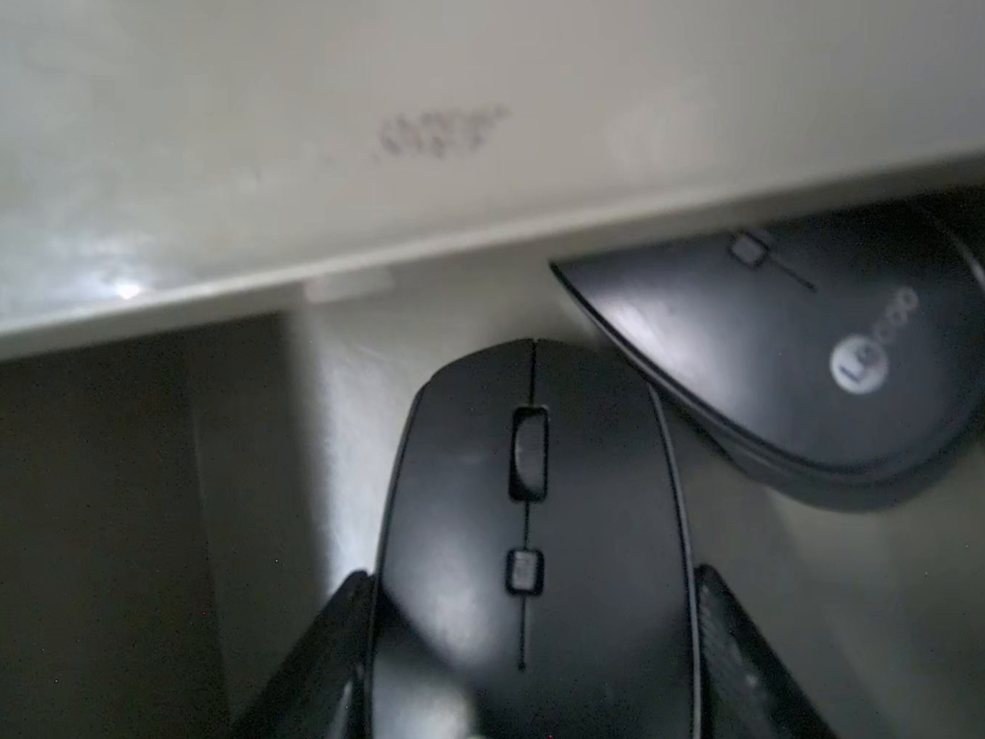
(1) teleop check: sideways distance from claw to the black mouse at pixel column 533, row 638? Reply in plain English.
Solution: Estimate: 0.2 cm right.
